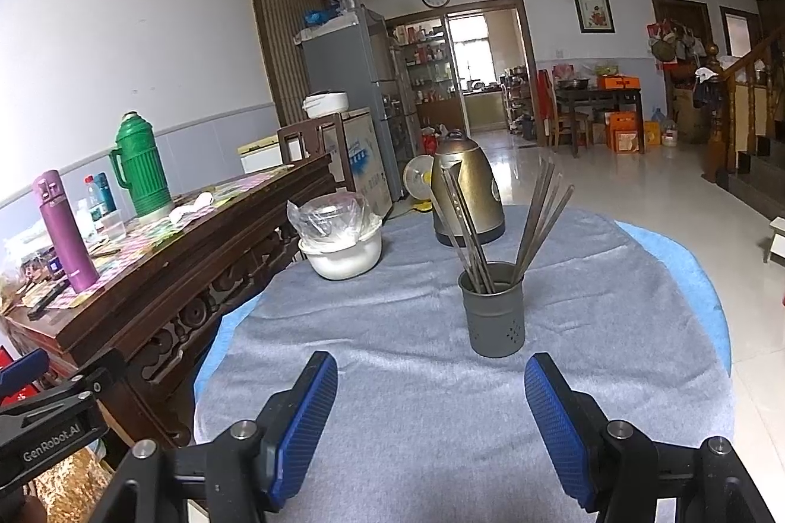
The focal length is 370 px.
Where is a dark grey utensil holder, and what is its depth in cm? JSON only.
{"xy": [496, 317], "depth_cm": 41.9}
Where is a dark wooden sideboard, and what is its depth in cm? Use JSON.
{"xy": [162, 311], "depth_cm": 50.9}
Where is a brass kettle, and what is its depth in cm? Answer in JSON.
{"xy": [475, 177], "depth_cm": 71.5}
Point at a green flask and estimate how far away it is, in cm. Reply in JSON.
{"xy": [139, 172], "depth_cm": 76.0}
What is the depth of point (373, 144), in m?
2.714
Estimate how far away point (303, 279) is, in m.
0.761
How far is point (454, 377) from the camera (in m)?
0.432
